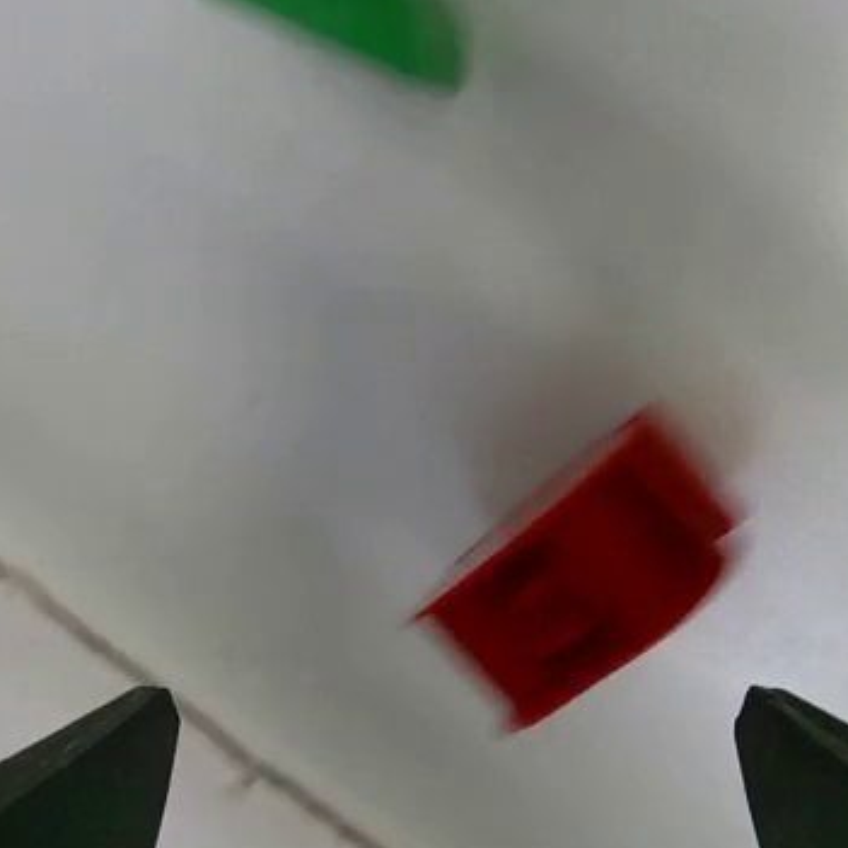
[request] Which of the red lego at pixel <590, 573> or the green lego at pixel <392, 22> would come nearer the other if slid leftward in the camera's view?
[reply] The red lego.
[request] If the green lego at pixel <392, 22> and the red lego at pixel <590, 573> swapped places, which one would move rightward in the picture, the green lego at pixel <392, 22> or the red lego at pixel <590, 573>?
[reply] The green lego.
